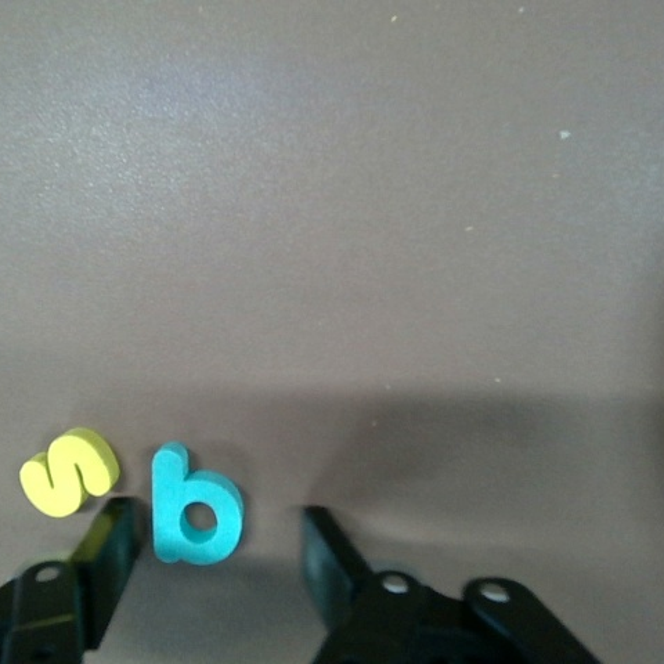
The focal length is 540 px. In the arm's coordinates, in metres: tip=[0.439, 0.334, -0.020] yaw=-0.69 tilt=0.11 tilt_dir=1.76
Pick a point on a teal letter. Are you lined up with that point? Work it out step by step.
Teal letter: at (177, 487)
Spot straight below the gripper: (224, 529)
Gap right in the picture ~ -0.009 m
Gap up in the picture ~ 0.021 m
Picture right, in the arm's axes = (cos(yaw), sin(yaw)) = (cos(-0.69), sin(-0.69)) = (0.771, -0.637)
Picture up, in the arm's axes = (-sin(yaw), cos(yaw)) = (0.637, 0.771)
Move = gap right * picture right + gap up * picture up = -0.009 * (0.771, -0.637) + 0.021 * (0.637, 0.771) = (0.006, 0.022) m
Target = tip + move = (0.439, 0.334) + (0.006, 0.022) = (0.445, 0.356) m
Distance to move = sqrt(0.006**2 + 0.022**2) = 0.023 m
Lined up (within 0.02 m)? 0.023 >= 0.02, so no
